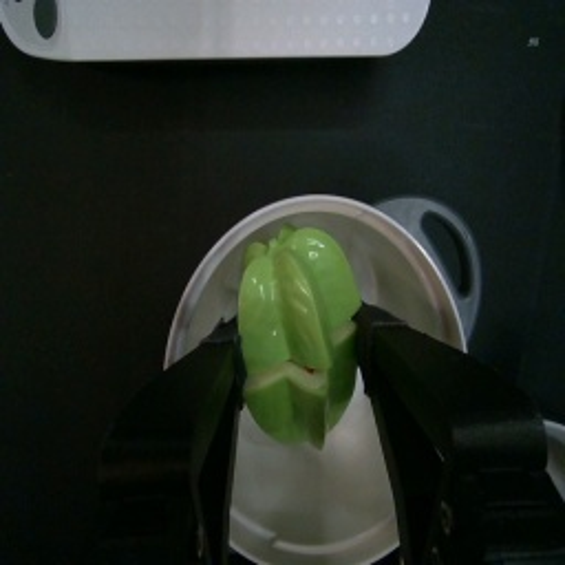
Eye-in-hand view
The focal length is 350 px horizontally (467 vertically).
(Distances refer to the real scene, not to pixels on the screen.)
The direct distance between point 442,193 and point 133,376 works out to 25.1 cm.
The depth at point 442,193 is 24.3 cm.
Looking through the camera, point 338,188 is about 24.4 cm away.
